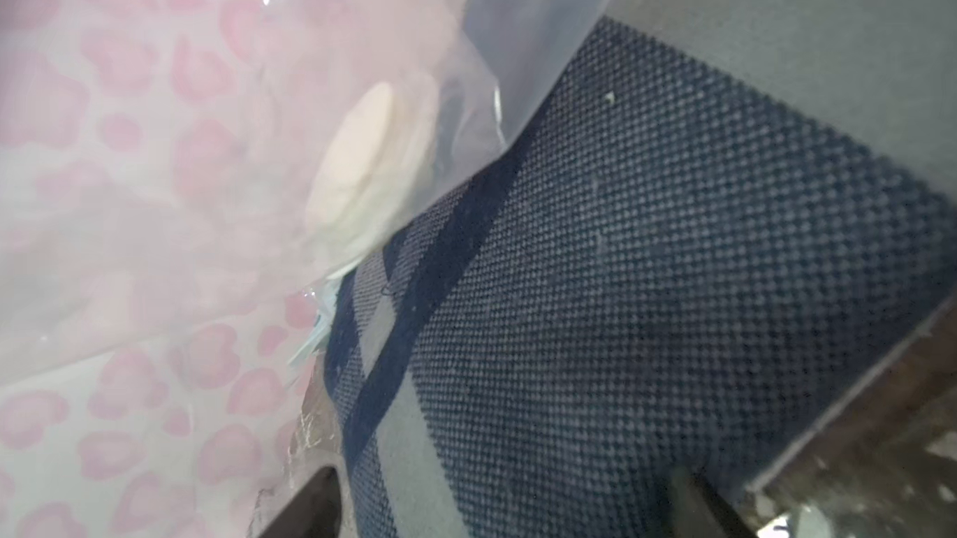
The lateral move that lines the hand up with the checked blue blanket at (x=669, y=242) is 3.4 centimeters to the right.
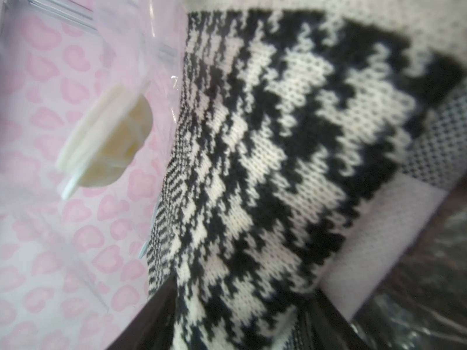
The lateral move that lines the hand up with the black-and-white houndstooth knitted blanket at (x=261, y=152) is 0.9 centimeters to the right.
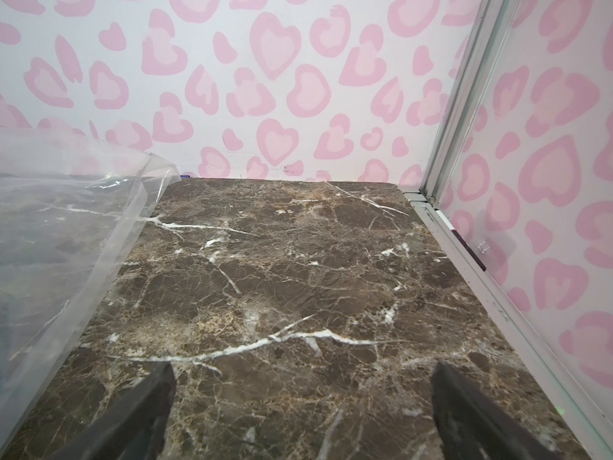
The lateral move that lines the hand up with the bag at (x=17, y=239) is 33.9 centimeters to the left.
